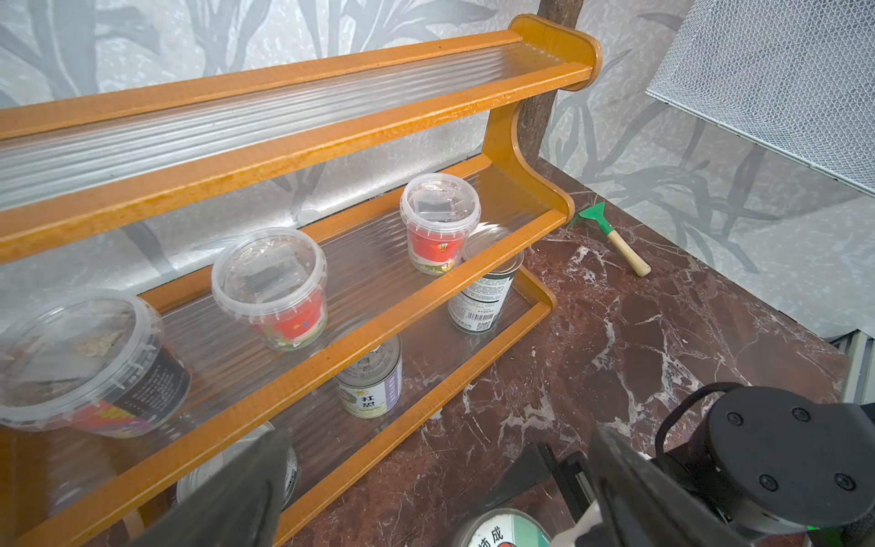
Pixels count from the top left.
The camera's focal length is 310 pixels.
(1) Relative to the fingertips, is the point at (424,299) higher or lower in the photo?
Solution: higher
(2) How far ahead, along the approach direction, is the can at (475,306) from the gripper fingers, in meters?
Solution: around 0.252 m
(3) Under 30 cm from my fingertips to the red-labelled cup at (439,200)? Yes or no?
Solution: yes
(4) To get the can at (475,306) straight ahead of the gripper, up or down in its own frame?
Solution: down
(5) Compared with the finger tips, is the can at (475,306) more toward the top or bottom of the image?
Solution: top
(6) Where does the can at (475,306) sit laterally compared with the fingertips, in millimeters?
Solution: right by 48 mm
